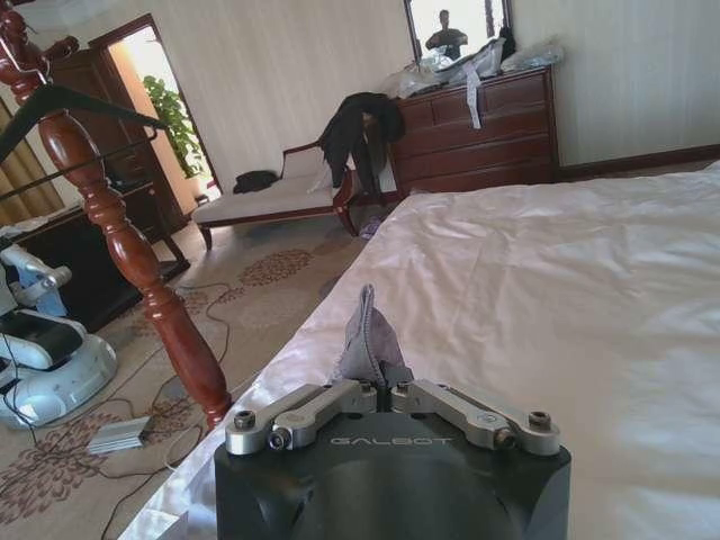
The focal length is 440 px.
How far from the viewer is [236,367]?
2.259m

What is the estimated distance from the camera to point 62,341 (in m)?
2.196

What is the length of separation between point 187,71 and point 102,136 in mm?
1176

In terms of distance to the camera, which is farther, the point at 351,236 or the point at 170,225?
the point at 170,225

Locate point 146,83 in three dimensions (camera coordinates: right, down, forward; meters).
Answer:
(-2.480, -2.260, 5.205)

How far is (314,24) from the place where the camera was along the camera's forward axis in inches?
139.65

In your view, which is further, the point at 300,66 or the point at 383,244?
the point at 300,66

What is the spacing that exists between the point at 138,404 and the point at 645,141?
3.614 metres

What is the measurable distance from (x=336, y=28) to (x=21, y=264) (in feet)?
9.091

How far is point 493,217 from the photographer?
1.472m

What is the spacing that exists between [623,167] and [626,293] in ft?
9.068

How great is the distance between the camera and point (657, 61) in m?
2.838

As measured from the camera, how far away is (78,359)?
2.292m

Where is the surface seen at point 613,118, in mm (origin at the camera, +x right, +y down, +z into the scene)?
(1825, -1092, 3082)

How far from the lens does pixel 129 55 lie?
4886 millimetres

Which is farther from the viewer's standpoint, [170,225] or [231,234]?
[170,225]

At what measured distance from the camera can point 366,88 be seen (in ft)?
11.948
